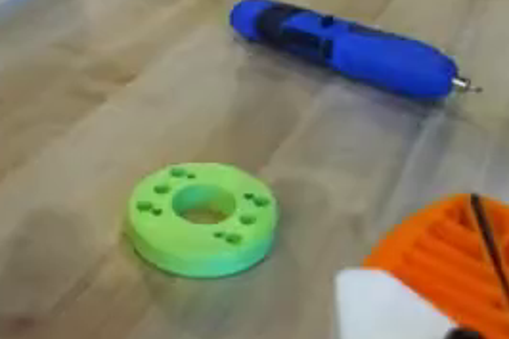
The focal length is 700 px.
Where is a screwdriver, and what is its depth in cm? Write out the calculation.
Position in the image: (383, 60)
Opposite edges: (231, 10), (479, 90)
Span in pixels = √((479 − 231)² + (90 − 10)²) = 261 px
True span ≈ 22.9 cm
Distance = focal length × true span / span in pixels = 700 × 22.9 / 261 = 61.4 cm
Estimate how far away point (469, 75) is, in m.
0.633
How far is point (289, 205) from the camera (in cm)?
45.2
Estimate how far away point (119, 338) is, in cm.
35.1
